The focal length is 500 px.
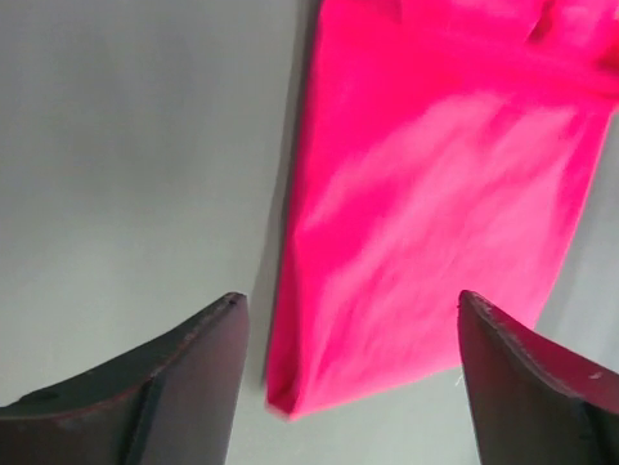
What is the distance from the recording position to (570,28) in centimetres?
25.9

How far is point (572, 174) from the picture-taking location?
0.309 meters

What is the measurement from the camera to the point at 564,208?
0.317 m

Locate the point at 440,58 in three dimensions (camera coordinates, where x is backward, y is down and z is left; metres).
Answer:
(-0.220, -0.077, -0.059)

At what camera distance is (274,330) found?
0.232 meters

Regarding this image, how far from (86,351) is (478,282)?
209mm

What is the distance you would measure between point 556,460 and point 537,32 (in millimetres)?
235

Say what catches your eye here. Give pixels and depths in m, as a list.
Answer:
- shirt (445, 161): 0.245 m

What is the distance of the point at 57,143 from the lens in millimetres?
161

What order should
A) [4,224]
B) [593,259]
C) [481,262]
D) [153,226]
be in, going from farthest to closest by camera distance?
1. [593,259]
2. [481,262]
3. [153,226]
4. [4,224]

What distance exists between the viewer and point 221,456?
12.4 cm

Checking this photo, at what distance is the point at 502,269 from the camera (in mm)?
303

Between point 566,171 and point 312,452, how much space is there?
230 mm

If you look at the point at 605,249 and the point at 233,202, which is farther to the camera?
the point at 605,249

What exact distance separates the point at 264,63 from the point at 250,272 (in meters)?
0.086

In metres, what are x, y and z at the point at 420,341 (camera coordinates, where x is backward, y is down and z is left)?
(-0.270, 0.060, -0.061)

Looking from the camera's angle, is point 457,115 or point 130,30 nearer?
point 130,30

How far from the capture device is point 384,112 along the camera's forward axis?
219 millimetres
